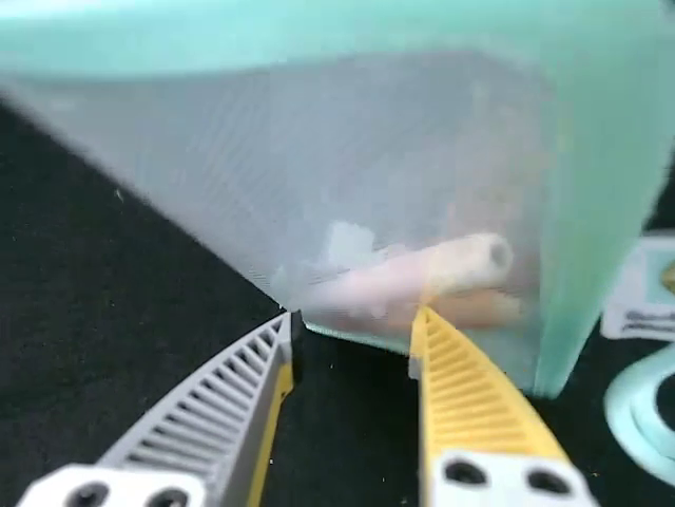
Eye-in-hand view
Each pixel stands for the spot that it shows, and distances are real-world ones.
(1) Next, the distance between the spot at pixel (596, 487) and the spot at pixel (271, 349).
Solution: 0.198 meters.
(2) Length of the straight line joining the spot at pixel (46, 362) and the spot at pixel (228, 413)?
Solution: 0.197 meters.
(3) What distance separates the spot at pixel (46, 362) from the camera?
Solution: 0.245 meters.
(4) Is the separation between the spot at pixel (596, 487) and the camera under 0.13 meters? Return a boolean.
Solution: False
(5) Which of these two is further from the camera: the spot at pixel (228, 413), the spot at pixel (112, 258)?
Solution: The spot at pixel (112, 258).
